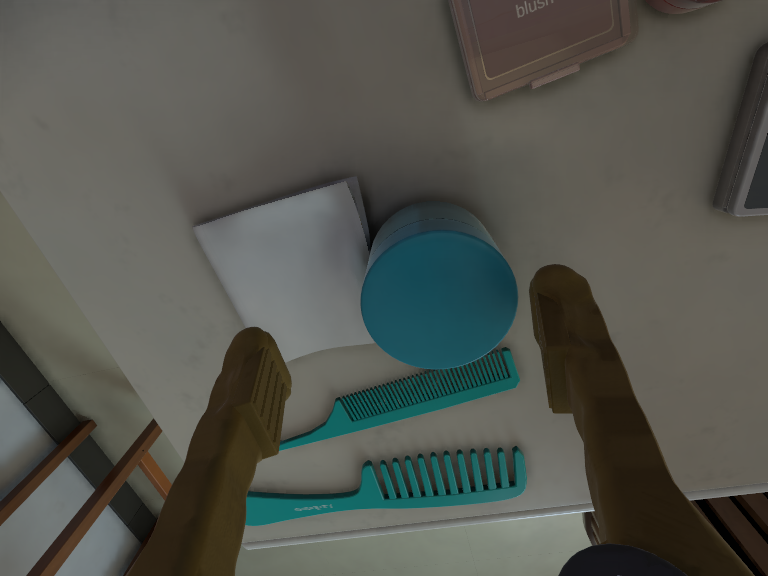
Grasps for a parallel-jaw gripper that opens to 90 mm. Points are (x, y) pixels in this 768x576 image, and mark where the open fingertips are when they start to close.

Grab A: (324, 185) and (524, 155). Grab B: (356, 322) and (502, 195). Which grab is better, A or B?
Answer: B

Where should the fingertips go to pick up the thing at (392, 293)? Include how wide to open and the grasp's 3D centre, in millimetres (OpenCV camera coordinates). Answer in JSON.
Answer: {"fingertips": [[344, 288], [526, 258]], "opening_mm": 82, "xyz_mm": [22, -6, 171]}

